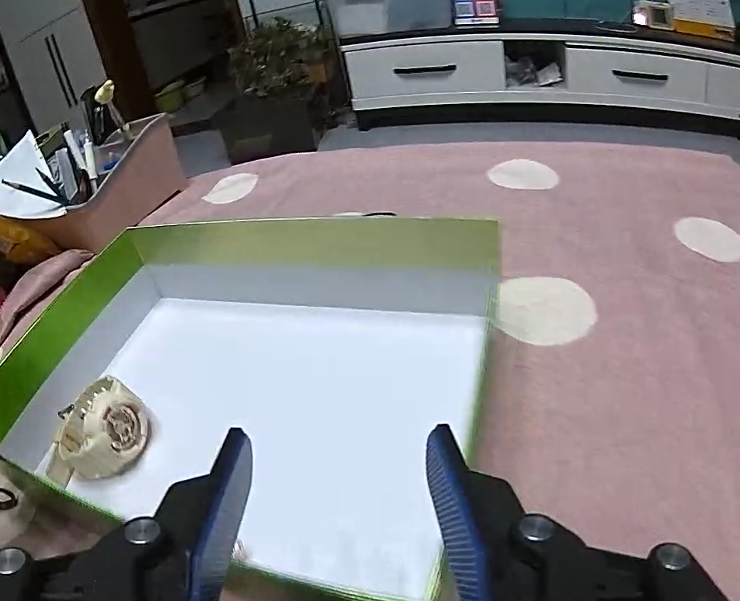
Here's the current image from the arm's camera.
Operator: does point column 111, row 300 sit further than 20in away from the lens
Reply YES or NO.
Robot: NO
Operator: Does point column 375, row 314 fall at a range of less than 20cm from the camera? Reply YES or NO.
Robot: NO
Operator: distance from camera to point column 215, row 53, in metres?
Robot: 3.309m
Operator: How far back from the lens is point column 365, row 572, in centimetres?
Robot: 18.6cm
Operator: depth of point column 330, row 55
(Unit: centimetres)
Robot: 181.9cm
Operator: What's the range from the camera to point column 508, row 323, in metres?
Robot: 0.297m
